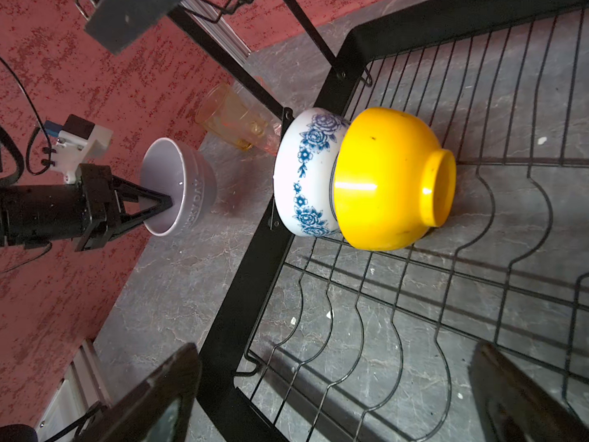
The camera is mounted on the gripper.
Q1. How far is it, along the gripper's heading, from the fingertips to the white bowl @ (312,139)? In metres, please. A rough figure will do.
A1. around 0.16 metres

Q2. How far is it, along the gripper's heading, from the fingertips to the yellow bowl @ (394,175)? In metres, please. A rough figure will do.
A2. around 0.10 metres

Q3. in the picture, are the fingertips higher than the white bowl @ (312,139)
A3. no

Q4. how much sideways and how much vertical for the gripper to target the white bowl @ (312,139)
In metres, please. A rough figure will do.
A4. left by 0.01 metres; up by 0.03 metres

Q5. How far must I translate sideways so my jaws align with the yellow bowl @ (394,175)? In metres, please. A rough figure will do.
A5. right by 0.04 metres

